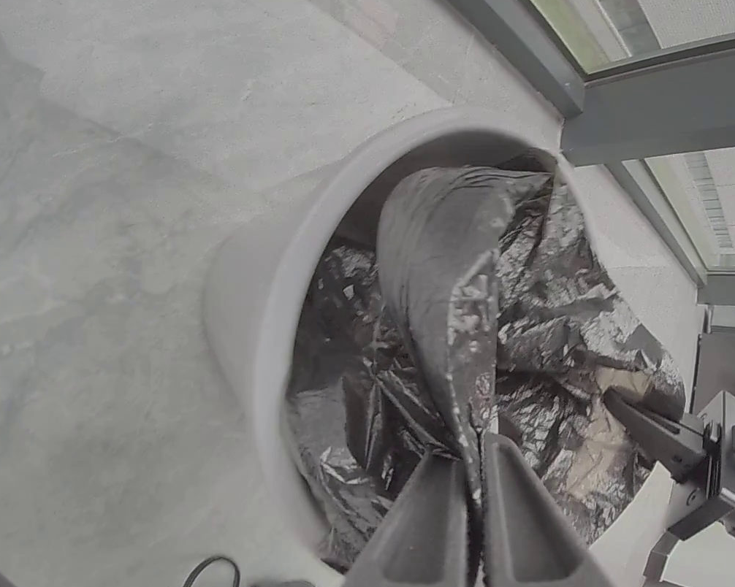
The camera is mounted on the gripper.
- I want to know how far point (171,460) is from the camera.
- 0.314 m.
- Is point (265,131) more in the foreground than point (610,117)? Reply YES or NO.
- YES.
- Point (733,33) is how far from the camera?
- 0.314 m.
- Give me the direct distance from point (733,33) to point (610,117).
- 0.261 m.
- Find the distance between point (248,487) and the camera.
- 0.352 m.
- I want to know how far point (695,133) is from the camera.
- 0.390 m.
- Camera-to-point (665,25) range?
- 0.374 m.
